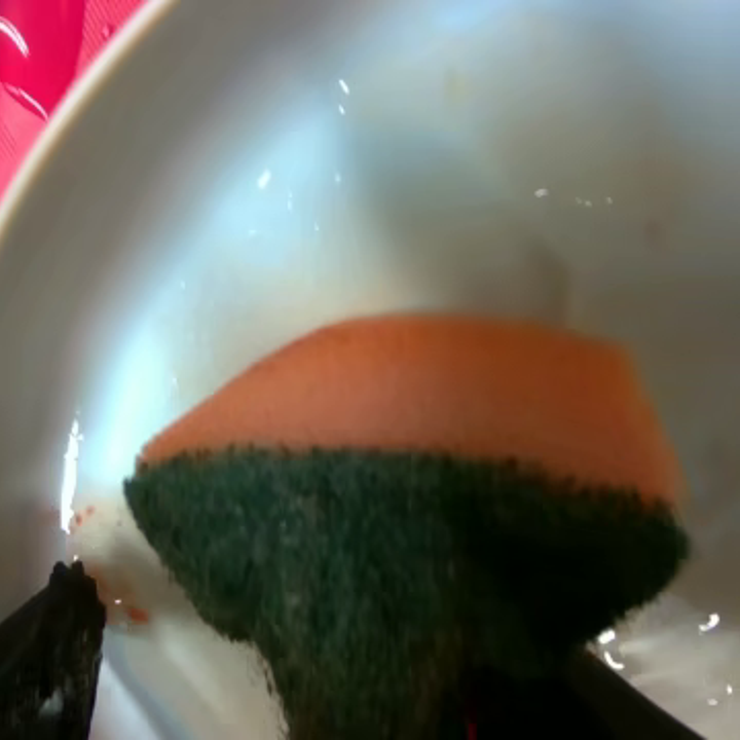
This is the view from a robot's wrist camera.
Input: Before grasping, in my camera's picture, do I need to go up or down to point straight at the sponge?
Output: up
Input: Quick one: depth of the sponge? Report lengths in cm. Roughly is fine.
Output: about 8 centimetres
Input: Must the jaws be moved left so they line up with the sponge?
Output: nope
